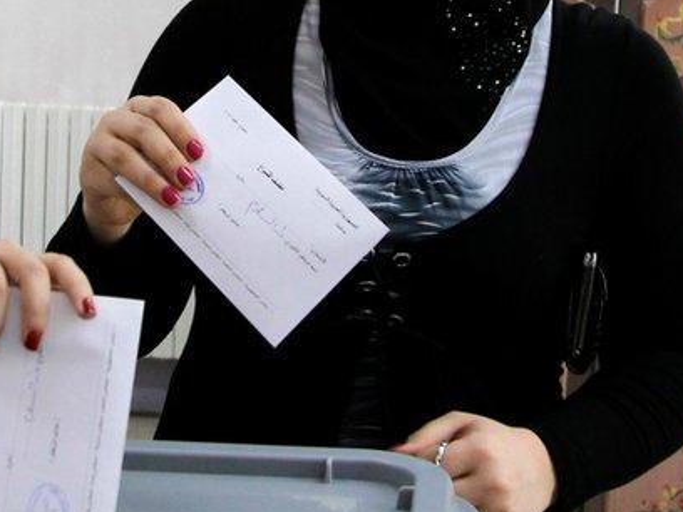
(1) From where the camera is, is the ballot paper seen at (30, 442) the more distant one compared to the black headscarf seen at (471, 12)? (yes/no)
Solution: No
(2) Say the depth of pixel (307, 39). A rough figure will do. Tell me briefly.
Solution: Roughly 2.2 m.
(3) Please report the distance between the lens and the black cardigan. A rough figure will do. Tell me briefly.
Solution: Close to 2.1 m.
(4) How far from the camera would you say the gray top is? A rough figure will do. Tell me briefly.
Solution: Depth: 2.1 m.
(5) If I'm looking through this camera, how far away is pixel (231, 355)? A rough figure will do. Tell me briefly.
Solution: About 2.1 m.
